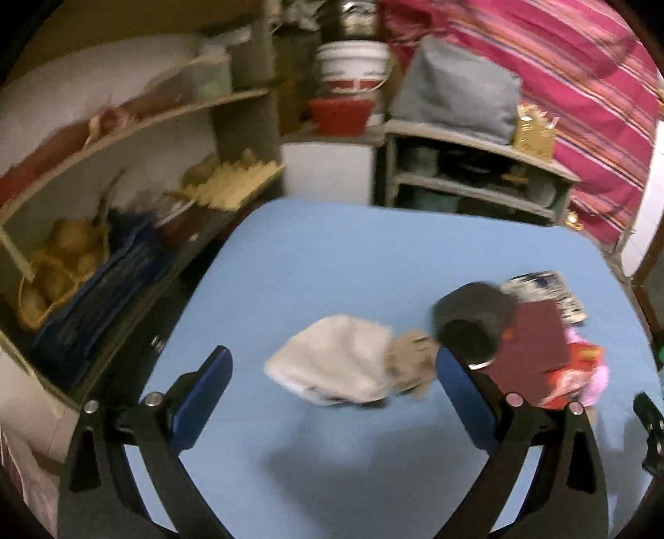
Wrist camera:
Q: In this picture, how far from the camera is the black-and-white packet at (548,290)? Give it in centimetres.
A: Somewhere near 22.9 centimetres.
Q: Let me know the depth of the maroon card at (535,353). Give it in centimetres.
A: Depth: 17.0 centimetres.
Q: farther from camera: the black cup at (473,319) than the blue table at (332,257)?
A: No.
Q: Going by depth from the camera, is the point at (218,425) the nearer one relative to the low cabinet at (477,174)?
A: Yes.
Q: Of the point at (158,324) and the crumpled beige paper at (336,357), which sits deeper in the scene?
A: It would be the point at (158,324).
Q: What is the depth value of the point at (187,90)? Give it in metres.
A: Depth: 0.418 metres.
